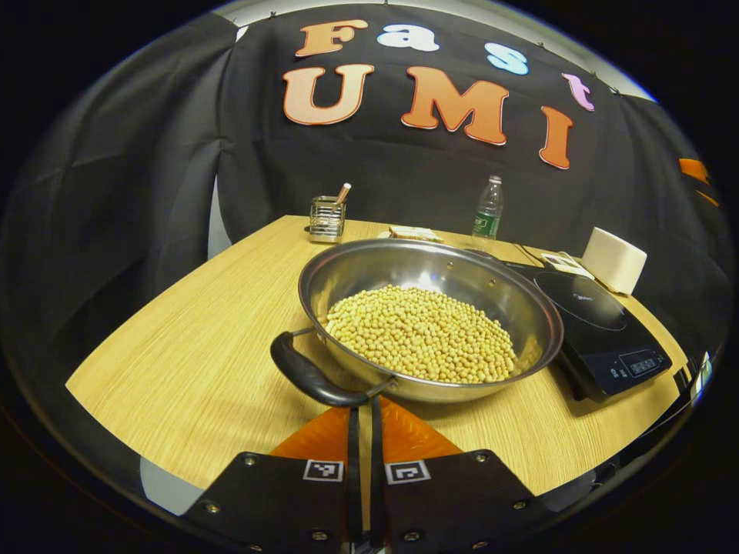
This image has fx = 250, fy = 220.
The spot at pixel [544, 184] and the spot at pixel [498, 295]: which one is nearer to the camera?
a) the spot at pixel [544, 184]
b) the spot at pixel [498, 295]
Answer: b
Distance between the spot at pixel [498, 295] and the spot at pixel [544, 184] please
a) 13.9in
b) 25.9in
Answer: b
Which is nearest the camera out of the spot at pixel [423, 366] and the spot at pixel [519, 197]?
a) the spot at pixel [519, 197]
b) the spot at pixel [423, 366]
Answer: b
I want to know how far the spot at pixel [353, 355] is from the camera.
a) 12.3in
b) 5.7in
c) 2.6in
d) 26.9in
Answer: b
